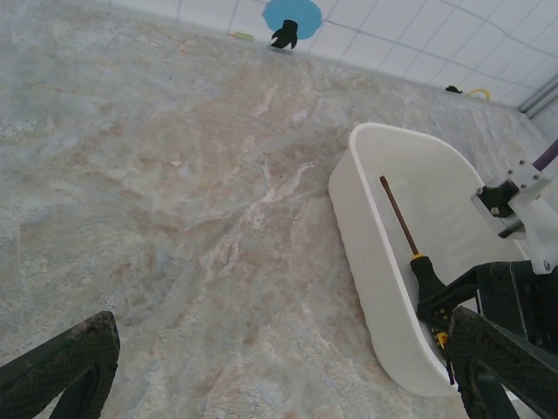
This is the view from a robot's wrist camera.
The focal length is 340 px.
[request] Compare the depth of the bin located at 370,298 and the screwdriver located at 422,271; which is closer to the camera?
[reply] the bin
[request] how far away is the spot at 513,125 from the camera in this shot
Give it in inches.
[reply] 26.4 inches
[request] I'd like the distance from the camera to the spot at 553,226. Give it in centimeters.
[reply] 22.8 centimeters
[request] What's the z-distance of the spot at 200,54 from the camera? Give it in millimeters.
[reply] 399 millimeters
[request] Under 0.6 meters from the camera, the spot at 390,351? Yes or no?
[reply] yes
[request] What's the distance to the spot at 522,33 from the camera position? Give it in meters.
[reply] 0.607 meters
